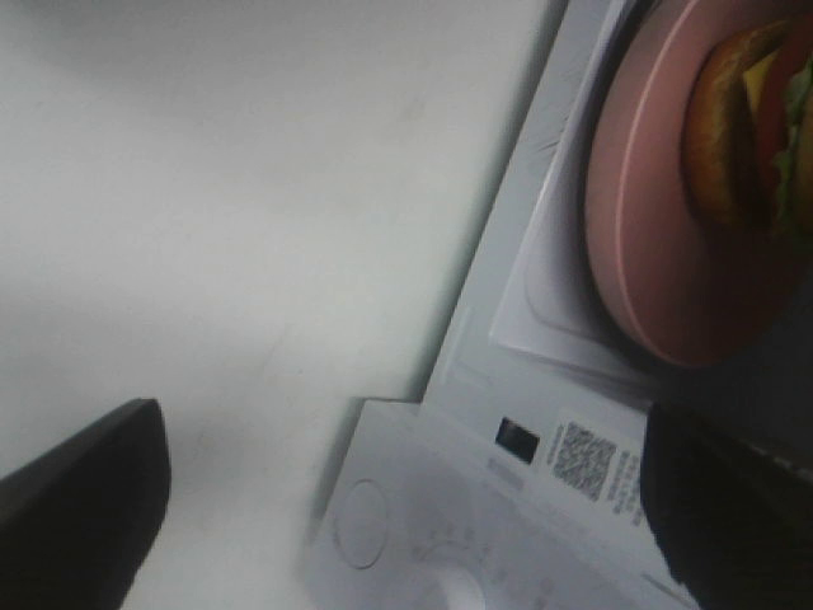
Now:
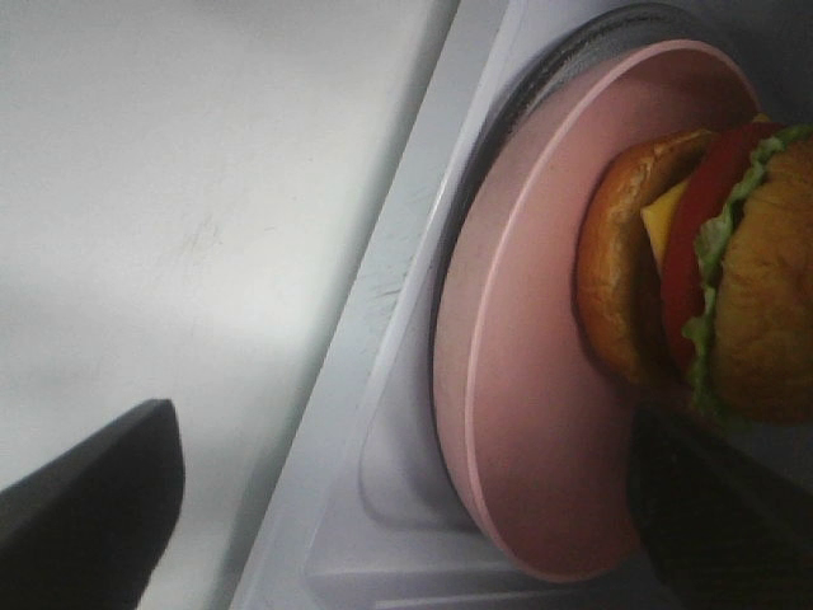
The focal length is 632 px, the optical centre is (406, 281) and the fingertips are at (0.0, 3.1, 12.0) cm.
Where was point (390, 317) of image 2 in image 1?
[550, 162]
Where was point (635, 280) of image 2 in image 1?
[732, 135]
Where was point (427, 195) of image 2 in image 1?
[577, 72]
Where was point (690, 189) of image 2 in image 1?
[780, 55]
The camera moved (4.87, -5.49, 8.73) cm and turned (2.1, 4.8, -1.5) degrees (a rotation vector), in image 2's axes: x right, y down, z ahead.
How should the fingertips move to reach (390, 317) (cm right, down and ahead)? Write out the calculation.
Same point in image 1: (550, 162)
Lens distortion: small
Without the rotation = (550, 162) rotated by (-2.1, -4.8, 1.5) degrees = (497, 191)
Shift in y = 191 - 317 = -126 px
Pixels from centre = 191 - 281 = -90 px
Depth = (focal length × move down - pixels from centre × move ahead) / shift = (632 × (-5.49) - (-90) × 8.73) / (-126) = (-3469.68 - (-785.7)) / (-126) = -2683.98 / (-126) = 21.3 cm
Right of the camera = (x - centre x) × depth / focal length = (390 - 406) × 21.3 / 632 = -0.5 cm
Down from the camera = (y - centre y) × depth / focal length = (317 - 281) × 21.3 / 632 = 1.2 cm
Offset = (right, down, depth) - fingertips = (-0.5, 1.2, 21.3) - (0.0, 3.1, 12.0) = (-0.5, -1.9, 9.3) cm
Between the fingers? no
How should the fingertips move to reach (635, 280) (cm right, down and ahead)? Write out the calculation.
Same point in image 1: (732, 135)
Lens distortion: small
Without the rotation = (732, 135) rotated by (-2.1, -4.8, 1.5) degrees = (669, 172)
Shift in y = 172 - 280 = -108 px
Pixels from centre = 172 - 281 = -109 px
Depth = (focal length × move down - pixels from centre × move ahead) / shift = (632 × (-5.49) - (-109) × 8.73) / (-108) = (-3469.68 - (-951.57)) / (-108) = -2518.11 / (-108) = 23.3 cm
Right of the camera = (x - centre x) × depth / focal length = (635 - 406) × 23.3 / 632 = 8.4 cm
Down from the camera = (y - centre y) × depth / focal length = (280 - 281) × 23.3 / 632 = 0.0 cm
Offset = (right, down, depth) - fingertips = (8.4, 0.0, 23.3) - (0.0, 3.1, 12.0) = (8.4, -3.1, 11.3) cm
Between the fingers? no
